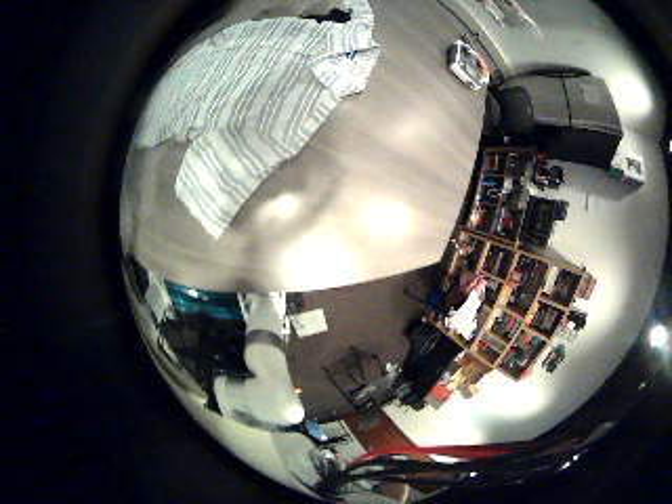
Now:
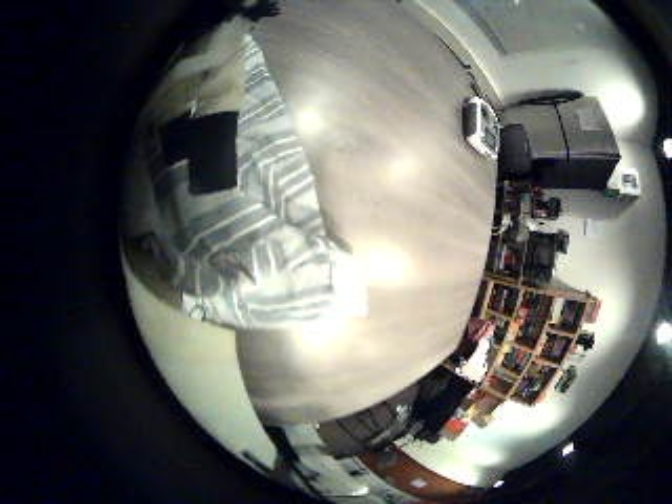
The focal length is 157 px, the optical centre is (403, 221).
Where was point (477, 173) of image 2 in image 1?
[460, 95]
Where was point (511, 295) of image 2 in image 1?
[506, 257]
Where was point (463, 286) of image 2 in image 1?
[444, 184]
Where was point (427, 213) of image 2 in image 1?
[408, 99]
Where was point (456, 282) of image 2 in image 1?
[437, 174]
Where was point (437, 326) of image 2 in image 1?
[418, 209]
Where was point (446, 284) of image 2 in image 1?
[426, 168]
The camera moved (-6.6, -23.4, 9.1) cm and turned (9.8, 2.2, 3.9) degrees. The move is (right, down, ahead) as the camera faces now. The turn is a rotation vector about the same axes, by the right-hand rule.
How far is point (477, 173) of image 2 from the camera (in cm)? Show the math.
In image 1: (460, 95)
Lens distortion: too large to triangulate
Depth ≈ 43.5 cm
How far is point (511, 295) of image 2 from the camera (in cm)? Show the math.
In image 1: (506, 257)
Lens distortion: too large to triangulate
Depth ≈ 166.1 cm
